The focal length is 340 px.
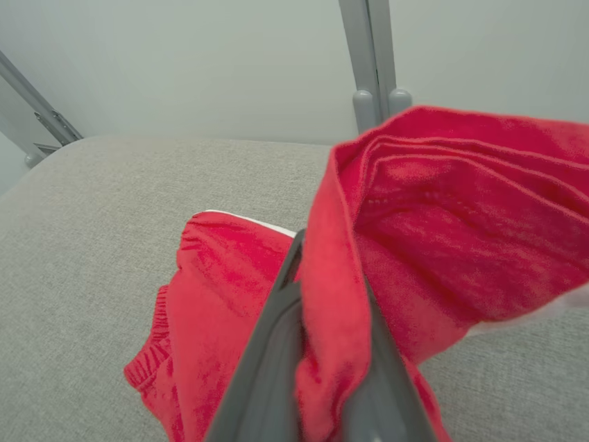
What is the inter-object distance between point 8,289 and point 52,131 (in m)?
1.01

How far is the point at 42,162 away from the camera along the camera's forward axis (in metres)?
0.55

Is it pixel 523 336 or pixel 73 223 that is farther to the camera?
pixel 73 223

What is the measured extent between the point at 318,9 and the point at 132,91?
0.57 m

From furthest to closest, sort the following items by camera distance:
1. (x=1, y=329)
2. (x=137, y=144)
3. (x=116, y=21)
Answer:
(x=116, y=21) → (x=137, y=144) → (x=1, y=329)

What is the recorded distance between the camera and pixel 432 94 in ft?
1.82

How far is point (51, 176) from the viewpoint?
1.636 ft

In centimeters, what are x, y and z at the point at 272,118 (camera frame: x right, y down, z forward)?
(-4.7, -22.7, 75.5)

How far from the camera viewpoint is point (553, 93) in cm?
47.2

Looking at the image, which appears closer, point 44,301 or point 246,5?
point 44,301

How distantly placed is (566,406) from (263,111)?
2.307ft

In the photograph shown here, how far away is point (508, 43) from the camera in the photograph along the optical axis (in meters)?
0.45

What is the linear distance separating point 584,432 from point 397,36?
520 millimetres

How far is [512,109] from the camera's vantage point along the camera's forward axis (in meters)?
0.52

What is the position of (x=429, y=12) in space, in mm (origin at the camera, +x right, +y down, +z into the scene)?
(188, -292, 459)

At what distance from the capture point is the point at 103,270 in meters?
0.32

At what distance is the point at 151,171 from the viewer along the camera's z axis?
41.6cm

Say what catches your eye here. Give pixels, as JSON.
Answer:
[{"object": "red cloth", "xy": [453, 225]}]
